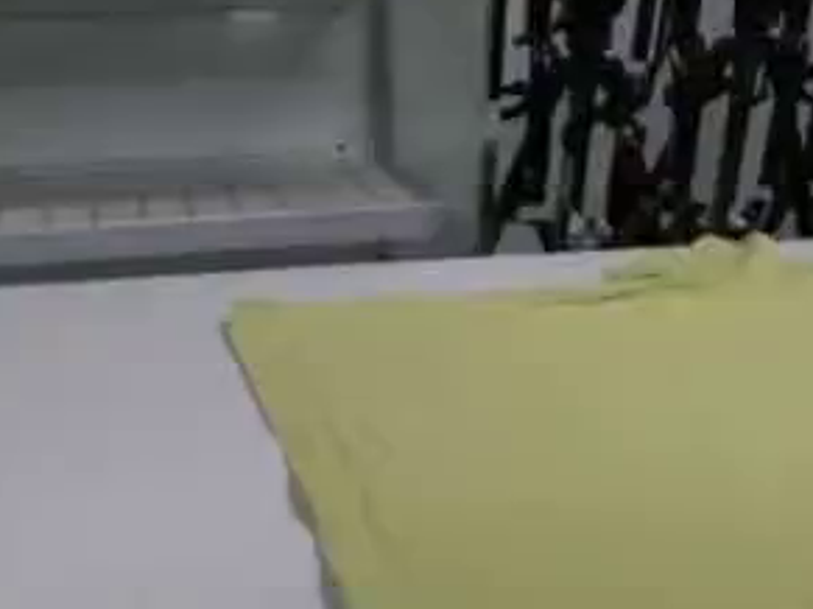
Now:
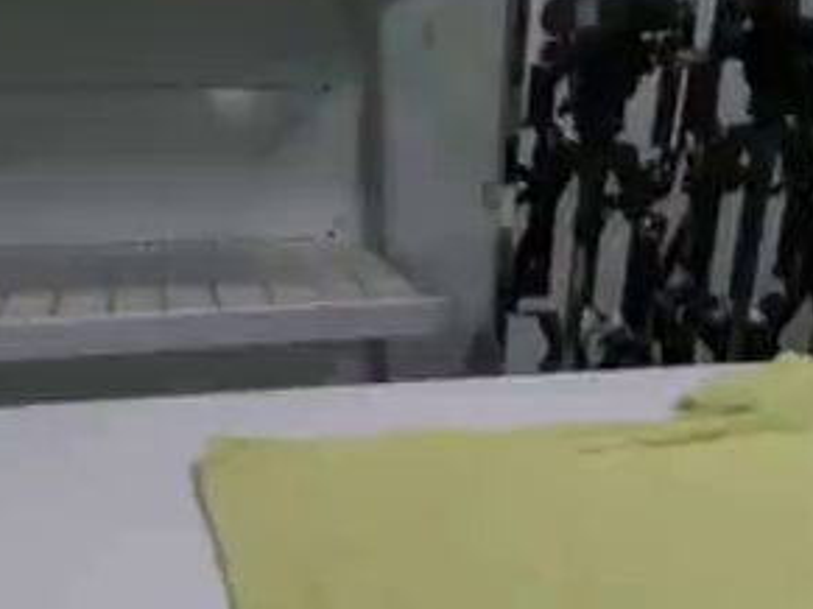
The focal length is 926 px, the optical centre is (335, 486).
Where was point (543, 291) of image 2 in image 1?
[539, 200]
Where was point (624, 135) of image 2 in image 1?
[612, 50]
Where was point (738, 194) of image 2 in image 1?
[722, 104]
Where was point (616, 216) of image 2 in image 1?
[599, 127]
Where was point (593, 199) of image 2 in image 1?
[583, 112]
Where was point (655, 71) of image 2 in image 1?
out of view
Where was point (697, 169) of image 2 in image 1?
[680, 81]
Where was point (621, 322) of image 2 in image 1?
[606, 228]
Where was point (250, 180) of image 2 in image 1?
[266, 98]
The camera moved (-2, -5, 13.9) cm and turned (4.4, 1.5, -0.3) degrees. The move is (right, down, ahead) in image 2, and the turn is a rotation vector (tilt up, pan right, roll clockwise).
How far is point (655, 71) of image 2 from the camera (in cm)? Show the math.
Same point in image 1: out of view, so can't triangulate
Depth ≈ 104.1 cm
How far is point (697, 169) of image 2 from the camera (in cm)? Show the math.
Same point in image 1: (680, 81)
Lens distortion: small
With the camera's turn undone = (680, 81) rotated by (-4.4, -1.5, 0.3) degrees = (645, 168)
Shift in x = 645 - 697 = -52 px
Pixels from centre = 645 - 335 = 310 px
Depth = (focal length × move right - pixels from centre × move ahead) / shift = (926 × (-2) - 310 × 13.9) / (-52) = (-1852 - 4309) / (-52) = -6161 / (-52) = 118.5 cm
